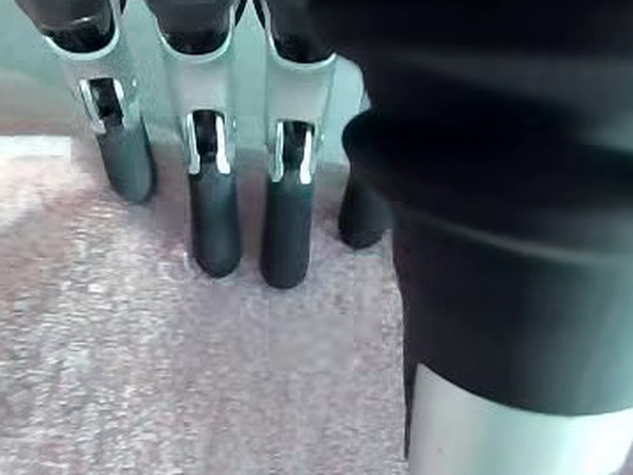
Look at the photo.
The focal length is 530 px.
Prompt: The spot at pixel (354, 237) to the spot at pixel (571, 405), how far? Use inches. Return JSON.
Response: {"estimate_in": 4.1}

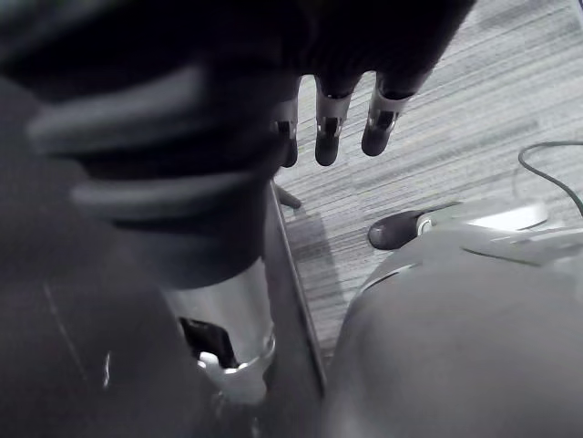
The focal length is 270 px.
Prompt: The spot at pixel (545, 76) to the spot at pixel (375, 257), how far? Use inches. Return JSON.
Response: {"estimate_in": 19.1}

